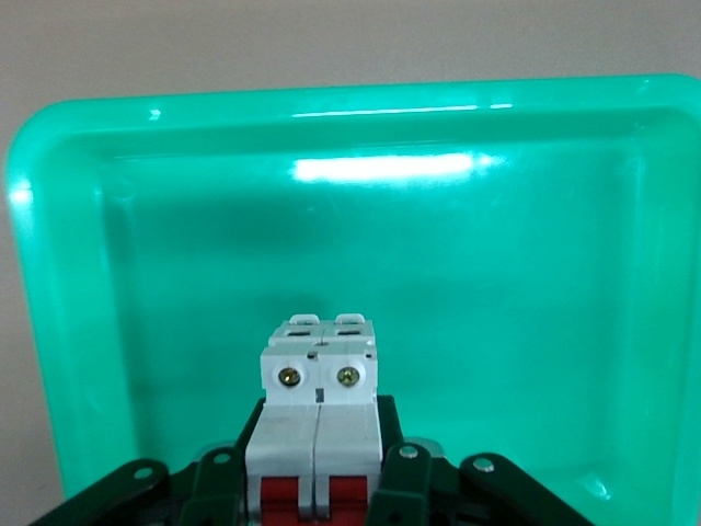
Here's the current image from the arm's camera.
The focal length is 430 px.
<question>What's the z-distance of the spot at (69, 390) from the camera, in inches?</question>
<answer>Approximately 8.2 in</answer>
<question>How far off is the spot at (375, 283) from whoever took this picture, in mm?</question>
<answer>Approximately 228 mm</answer>
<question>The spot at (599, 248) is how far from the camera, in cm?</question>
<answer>Approximately 23.0 cm</answer>
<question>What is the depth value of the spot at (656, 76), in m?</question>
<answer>Approximately 0.185 m</answer>
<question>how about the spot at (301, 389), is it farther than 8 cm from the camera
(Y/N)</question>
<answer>Y</answer>
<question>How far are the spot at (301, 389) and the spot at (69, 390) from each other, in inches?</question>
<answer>Approximately 5.9 in</answer>
